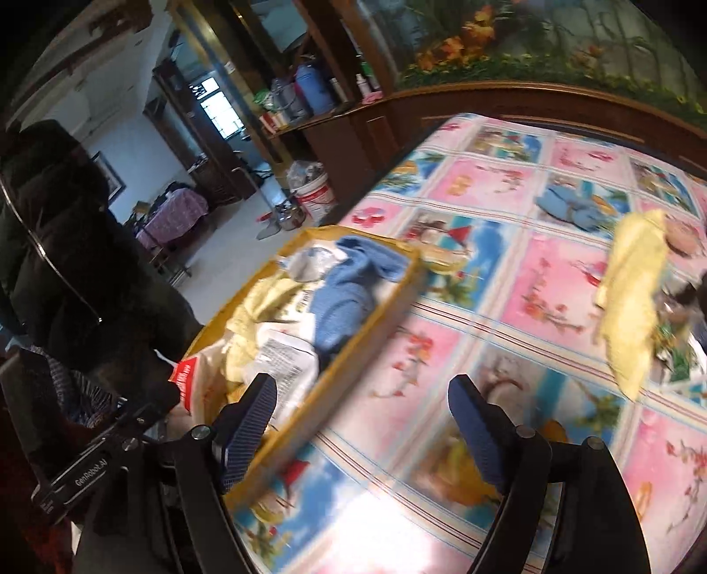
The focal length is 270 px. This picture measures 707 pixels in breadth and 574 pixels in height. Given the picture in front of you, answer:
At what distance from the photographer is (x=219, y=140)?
106.88 inches

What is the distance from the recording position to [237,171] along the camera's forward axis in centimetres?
306.5

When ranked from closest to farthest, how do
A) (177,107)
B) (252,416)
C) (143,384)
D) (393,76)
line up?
1. (252,416)
2. (143,384)
3. (393,76)
4. (177,107)

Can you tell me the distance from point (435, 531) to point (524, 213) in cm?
31.9

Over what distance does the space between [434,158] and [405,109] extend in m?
1.043

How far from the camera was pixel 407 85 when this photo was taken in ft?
3.349

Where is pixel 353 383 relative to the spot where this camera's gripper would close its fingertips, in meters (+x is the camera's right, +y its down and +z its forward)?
(-0.007, 0.030, 0.089)

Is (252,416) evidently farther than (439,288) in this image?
No

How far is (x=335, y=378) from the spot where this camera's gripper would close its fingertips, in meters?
0.067

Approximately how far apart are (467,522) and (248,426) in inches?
5.96

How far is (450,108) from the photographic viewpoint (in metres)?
0.976

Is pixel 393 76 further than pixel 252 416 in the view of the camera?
Yes

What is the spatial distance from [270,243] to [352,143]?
1142 mm

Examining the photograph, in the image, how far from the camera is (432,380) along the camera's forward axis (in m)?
0.199

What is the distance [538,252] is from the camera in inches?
8.83

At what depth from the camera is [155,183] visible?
3.301 metres

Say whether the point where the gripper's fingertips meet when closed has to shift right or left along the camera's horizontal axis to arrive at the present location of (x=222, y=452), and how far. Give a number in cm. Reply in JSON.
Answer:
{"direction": "left", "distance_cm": 4.4}

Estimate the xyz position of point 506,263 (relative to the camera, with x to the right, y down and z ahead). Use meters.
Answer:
(0.141, -0.039, 0.234)

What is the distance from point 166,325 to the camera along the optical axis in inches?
23.43

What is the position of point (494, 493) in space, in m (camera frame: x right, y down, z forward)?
(0.087, 0.124, 0.129)

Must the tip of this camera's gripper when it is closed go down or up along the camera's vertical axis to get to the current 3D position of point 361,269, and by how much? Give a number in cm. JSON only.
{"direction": "up", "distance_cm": 6.8}

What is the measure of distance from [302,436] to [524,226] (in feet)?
0.979

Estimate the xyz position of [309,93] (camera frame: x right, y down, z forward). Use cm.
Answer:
(-29.8, -124.3, 123.1)

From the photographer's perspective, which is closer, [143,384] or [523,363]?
[523,363]

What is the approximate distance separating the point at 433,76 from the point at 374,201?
111.0 cm

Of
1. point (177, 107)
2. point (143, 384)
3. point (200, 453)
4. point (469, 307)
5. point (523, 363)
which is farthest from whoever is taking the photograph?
point (177, 107)

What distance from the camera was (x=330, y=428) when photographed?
207mm
